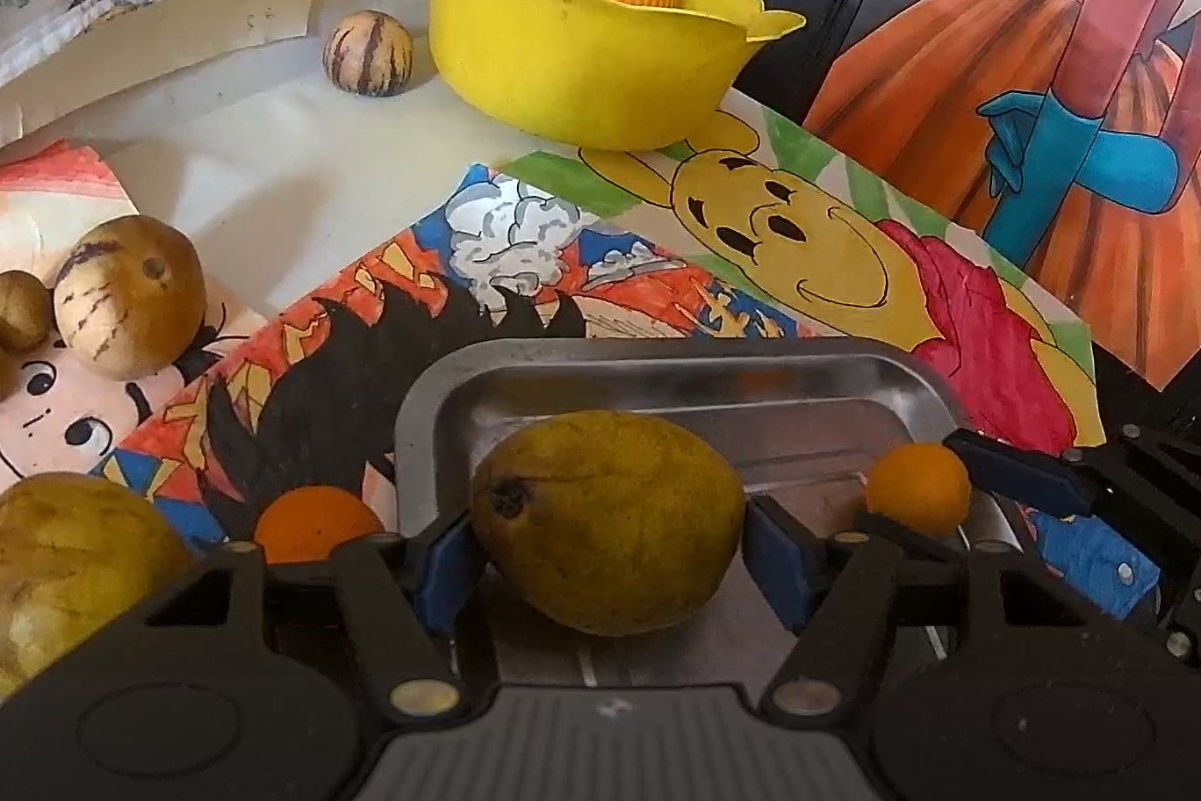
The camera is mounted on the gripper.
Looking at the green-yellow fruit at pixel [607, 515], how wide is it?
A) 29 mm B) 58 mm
B

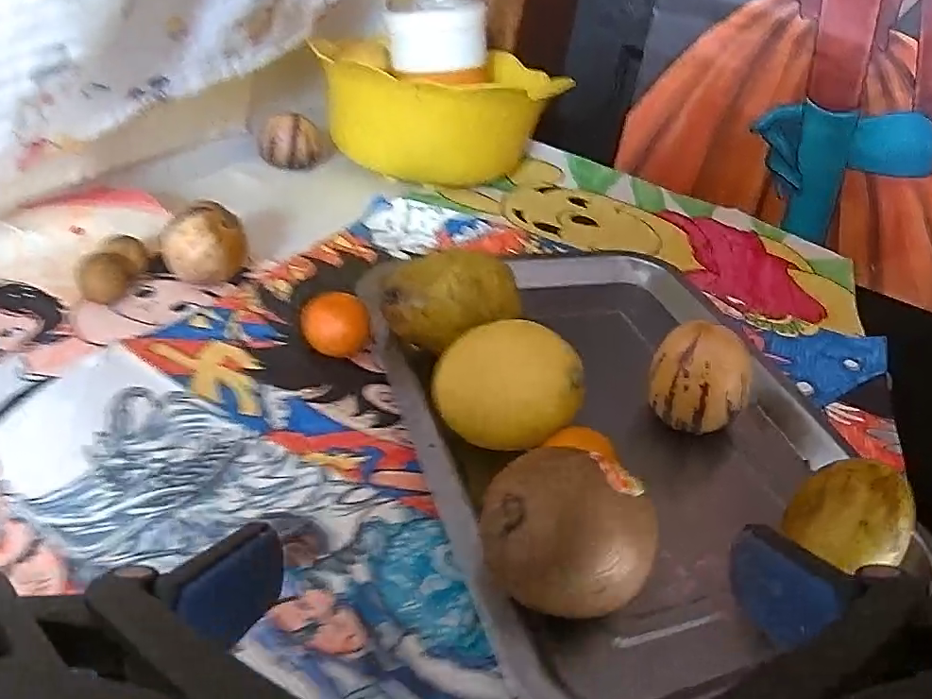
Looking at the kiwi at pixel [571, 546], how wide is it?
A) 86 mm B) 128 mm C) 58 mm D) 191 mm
C

